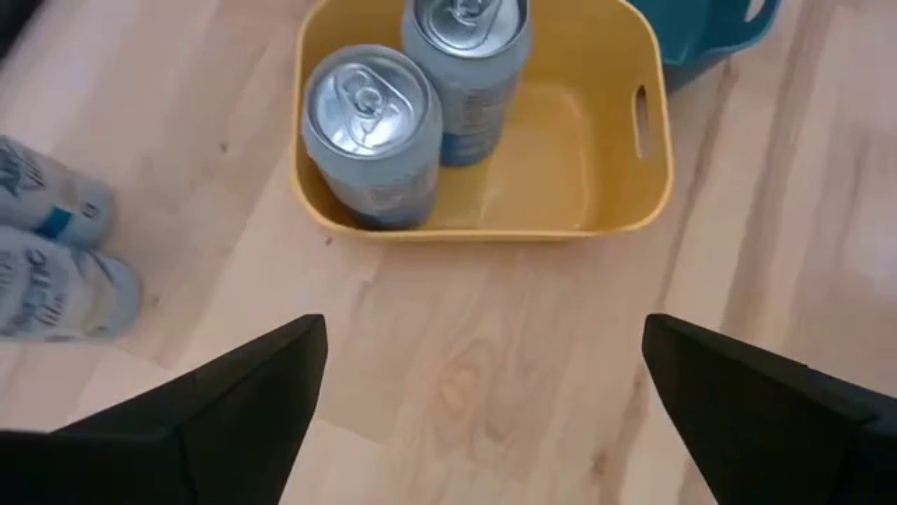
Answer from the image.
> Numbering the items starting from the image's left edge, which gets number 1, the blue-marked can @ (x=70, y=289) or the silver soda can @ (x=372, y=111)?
the blue-marked can
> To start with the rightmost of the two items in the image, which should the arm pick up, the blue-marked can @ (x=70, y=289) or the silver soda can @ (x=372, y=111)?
the silver soda can
